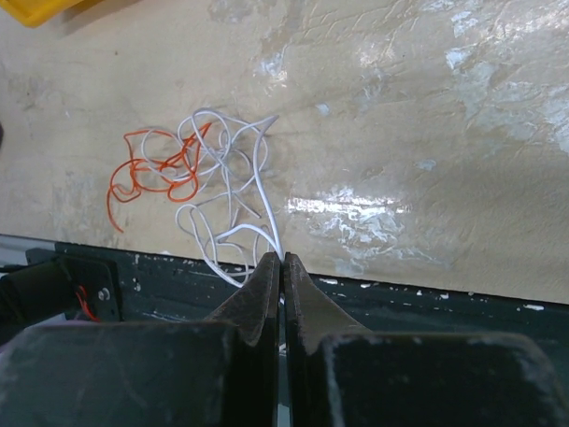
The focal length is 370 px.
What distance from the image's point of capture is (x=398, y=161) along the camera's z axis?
207 millimetres

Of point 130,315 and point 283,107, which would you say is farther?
point 130,315

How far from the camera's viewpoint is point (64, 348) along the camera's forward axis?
0.106 ft

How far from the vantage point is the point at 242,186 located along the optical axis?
0.272 meters

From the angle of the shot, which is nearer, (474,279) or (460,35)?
(460,35)

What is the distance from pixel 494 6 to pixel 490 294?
14.2 cm

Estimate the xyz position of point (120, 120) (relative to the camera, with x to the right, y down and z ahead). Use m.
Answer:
(-0.150, -0.084, 0.335)

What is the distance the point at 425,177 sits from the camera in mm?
200

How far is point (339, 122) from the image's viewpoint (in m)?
0.221

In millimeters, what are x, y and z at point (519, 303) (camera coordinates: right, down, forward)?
(122, 46, 187)

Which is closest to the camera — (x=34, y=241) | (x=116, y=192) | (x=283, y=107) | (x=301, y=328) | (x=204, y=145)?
(x=301, y=328)

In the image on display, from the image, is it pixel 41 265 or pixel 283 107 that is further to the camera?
pixel 41 265

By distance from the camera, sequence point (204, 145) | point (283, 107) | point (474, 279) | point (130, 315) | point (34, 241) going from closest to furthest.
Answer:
point (474, 279) → point (283, 107) → point (204, 145) → point (130, 315) → point (34, 241)

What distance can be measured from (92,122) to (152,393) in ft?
1.277

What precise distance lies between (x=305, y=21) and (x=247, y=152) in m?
0.092

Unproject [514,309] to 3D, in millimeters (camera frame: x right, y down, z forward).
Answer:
(119, 50, 187)

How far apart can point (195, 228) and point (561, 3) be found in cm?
26.7

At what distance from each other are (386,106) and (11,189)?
0.519 m

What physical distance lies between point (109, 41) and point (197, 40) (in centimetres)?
10.7

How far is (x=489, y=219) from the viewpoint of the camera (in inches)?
7.37

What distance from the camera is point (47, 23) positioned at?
36.6cm

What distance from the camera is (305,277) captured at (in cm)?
11.4

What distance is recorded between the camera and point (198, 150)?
289 millimetres
